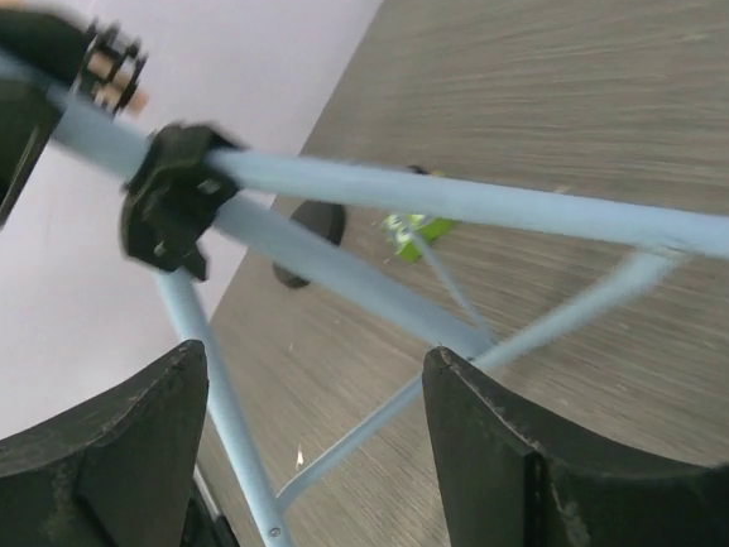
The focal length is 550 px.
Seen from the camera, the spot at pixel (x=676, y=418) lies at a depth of 268mm.
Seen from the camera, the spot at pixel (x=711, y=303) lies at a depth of 280mm.
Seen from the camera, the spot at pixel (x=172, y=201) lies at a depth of 186mm.
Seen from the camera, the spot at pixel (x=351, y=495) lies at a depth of 398mm.
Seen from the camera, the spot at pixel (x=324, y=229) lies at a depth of 570mm.
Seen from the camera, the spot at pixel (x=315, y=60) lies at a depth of 802mm.
